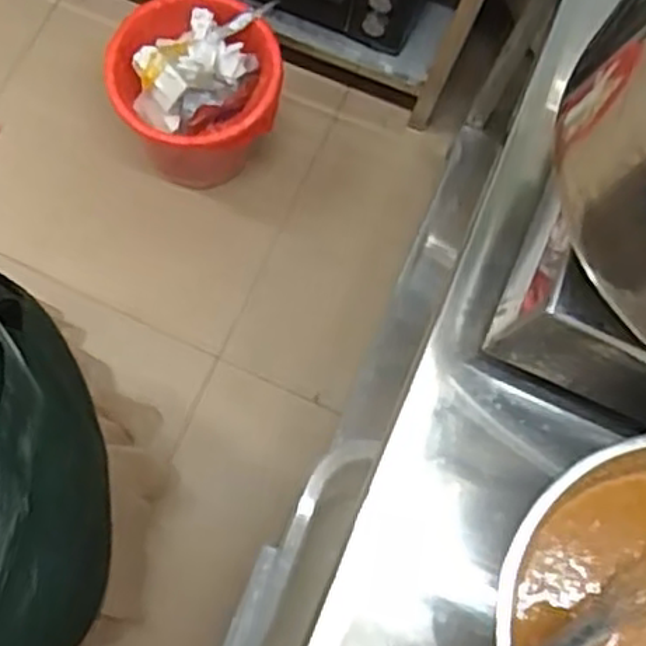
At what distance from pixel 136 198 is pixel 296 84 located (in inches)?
15.03

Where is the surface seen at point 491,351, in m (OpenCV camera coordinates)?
(0.109, 0.016, 0.577)

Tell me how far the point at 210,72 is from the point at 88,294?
0.455 meters

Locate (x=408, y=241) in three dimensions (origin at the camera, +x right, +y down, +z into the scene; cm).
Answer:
(13.4, -13.8, 138.7)

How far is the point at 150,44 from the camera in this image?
50.72 inches

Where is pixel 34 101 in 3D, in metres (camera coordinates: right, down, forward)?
(-0.594, -0.457, 1.597)

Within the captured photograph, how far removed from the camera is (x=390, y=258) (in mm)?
1399

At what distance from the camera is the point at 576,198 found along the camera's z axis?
0.521 meters

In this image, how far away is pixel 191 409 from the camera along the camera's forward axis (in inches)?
55.55

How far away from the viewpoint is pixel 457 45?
1.363 m

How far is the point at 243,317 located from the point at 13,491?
3.123ft

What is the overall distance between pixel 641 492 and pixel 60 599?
42.9cm

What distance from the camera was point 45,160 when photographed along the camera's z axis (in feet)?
5.029

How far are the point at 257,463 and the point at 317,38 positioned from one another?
0.754 m

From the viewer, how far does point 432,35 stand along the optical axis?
1379 mm

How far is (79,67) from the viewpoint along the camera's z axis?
1.554m

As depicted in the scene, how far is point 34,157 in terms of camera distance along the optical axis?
153.6 centimetres
